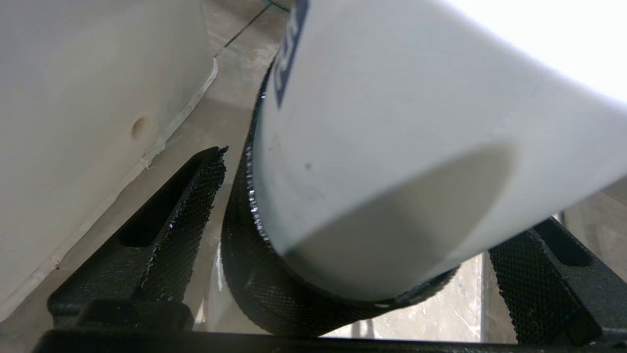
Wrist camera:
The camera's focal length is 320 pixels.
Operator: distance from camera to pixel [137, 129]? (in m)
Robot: 0.228 meters, roughly.
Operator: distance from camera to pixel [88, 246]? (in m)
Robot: 0.206 meters, roughly.
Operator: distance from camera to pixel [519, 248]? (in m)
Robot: 0.084 meters, roughly.
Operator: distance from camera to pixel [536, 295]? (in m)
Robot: 0.077 meters, roughly.
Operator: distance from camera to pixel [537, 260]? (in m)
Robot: 0.078 meters, roughly.
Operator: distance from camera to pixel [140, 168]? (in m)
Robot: 0.245 meters, roughly.
